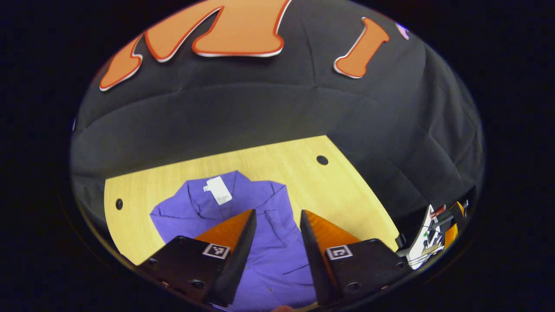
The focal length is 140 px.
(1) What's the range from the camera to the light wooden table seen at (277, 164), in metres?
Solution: about 0.522 metres
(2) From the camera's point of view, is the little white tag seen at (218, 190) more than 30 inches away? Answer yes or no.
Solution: no
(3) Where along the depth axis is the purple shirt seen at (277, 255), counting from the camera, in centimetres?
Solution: about 28.6 centimetres
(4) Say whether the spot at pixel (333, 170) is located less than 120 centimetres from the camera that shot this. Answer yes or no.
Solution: yes
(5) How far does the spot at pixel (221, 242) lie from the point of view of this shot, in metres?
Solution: about 0.077 metres
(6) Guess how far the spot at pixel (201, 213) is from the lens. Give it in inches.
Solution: about 13.5 inches
